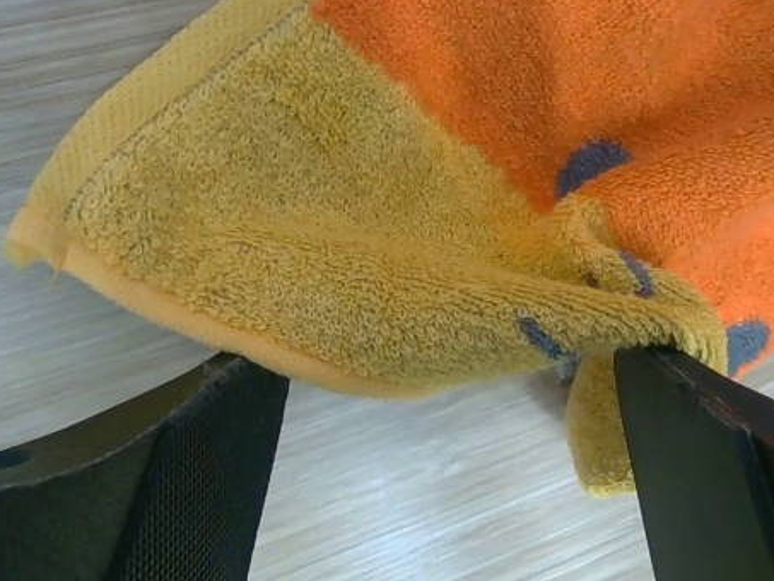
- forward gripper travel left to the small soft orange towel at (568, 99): 3.6 cm.
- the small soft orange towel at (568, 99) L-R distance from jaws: Right 2.4 cm.
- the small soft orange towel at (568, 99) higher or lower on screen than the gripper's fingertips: Higher.
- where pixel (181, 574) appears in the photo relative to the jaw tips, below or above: Below.
